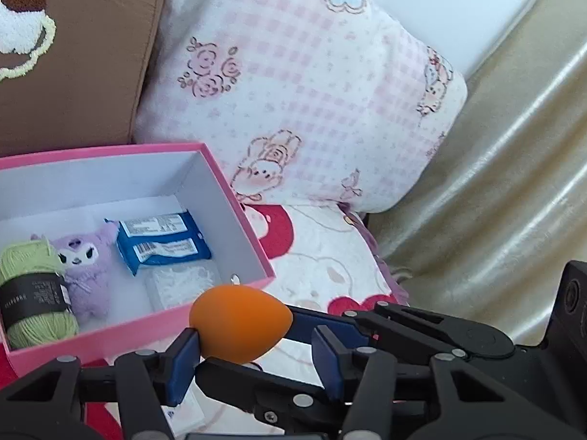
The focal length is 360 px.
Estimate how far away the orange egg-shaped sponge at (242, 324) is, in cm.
16.2
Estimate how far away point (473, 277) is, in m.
0.777
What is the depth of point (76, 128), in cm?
35.6
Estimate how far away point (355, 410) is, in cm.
7.1
